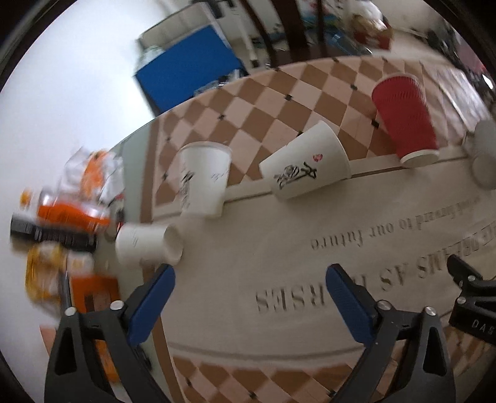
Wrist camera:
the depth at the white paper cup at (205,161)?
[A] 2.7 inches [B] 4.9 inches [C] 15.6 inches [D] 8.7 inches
D
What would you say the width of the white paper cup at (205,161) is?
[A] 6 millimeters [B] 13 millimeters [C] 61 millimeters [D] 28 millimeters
C
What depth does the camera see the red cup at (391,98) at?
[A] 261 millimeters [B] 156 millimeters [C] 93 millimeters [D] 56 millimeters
B
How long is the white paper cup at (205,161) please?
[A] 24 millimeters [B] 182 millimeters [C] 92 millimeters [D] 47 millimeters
C
